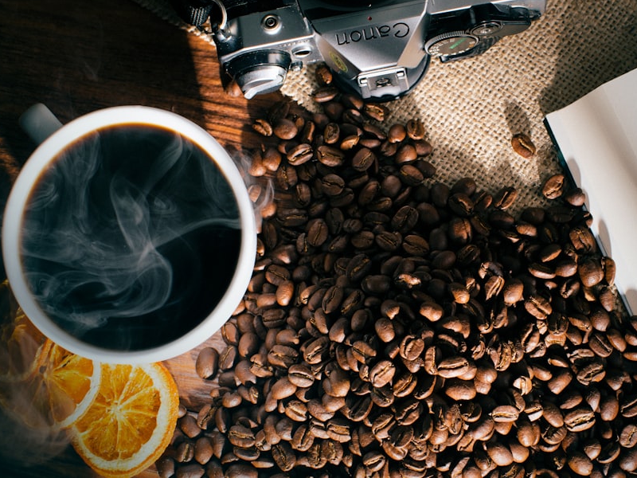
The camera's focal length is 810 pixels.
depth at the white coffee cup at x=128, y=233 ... 30.8 centimetres
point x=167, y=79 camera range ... 39.2 centimetres
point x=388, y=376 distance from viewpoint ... 34.0 centimetres
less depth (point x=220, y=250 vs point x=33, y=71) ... point x=220, y=250
